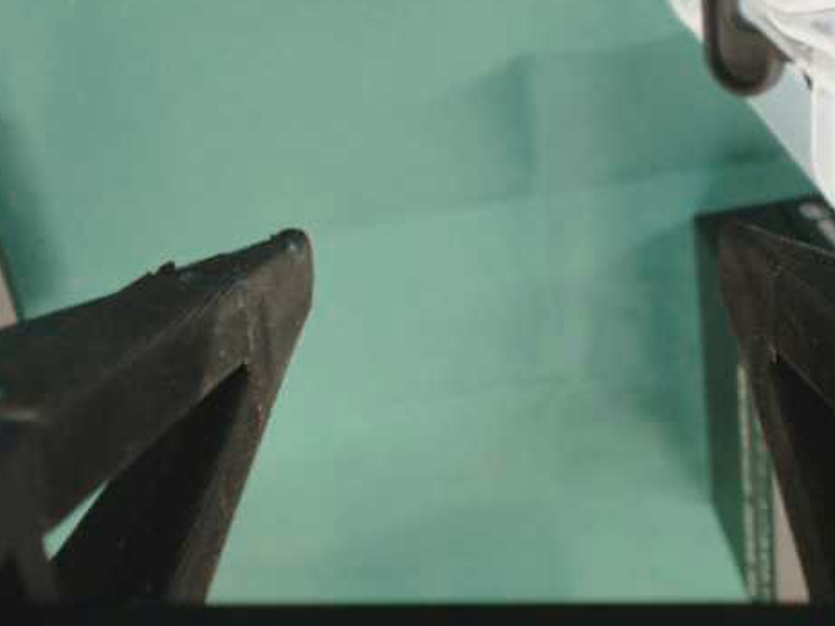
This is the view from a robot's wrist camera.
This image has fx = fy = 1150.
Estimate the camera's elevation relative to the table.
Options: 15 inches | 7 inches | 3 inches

15 inches

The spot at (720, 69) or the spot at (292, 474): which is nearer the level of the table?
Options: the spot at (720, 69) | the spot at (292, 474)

the spot at (292, 474)

